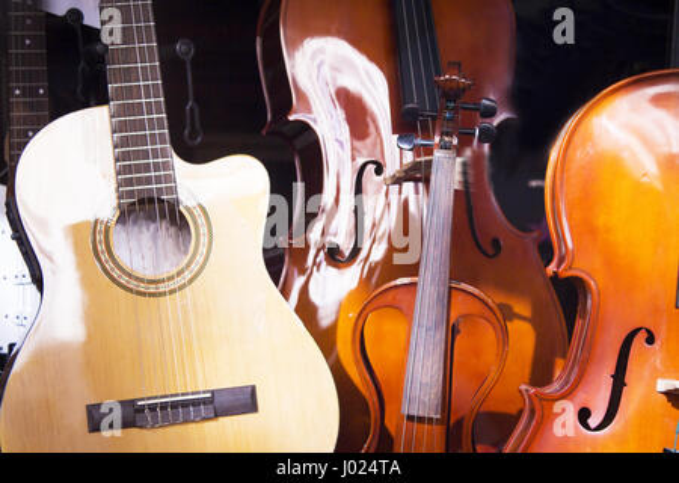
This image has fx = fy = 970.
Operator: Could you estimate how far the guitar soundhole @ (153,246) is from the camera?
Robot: 108.4 cm.
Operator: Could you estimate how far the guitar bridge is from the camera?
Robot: 103.0 cm.
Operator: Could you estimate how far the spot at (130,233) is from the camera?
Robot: 107.4 cm.
